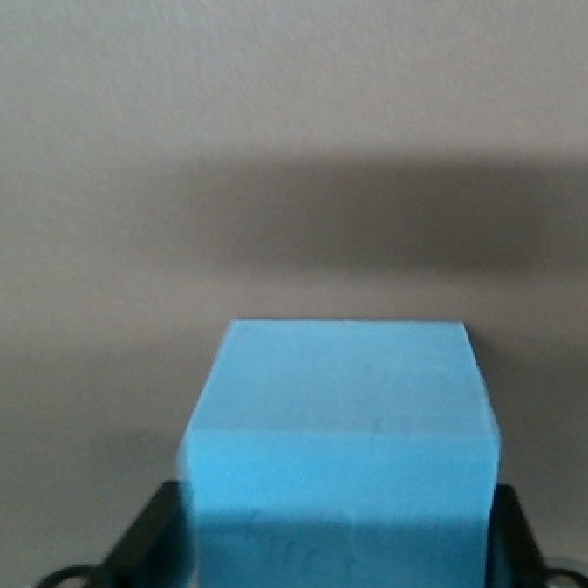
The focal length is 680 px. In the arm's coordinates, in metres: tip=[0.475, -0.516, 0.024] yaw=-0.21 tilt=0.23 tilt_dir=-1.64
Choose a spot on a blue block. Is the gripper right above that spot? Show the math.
Blue block: pixel (337, 487)
Going straight down, the gripper lands at: (338, 512)
Error right in the image ≈ 0.001 m
Error up in the image ≈ 0.027 m
Image right, in the arm's axes = (cos(yaw), sin(yaw)) = (cos(-0.21), sin(-0.21)) = (0.978, -0.208)
Image up, in the arm's axes = (-sin(yaw), cos(yaw)) = (0.208, 0.978)
Move = error right × image right + error up × image up = 0.001 × (0.978, -0.208) + 0.027 × (0.208, 0.978) = (0.007, 0.026) m
Goal = tip + move = (0.475, -0.516) + (0.007, 0.026) = (0.482, -0.490) m
Length of the move = √(0.007² + 0.026²) = 0.027 m
Lined up (within 0.02 m)? 0.027 ≥ 0.02, so no
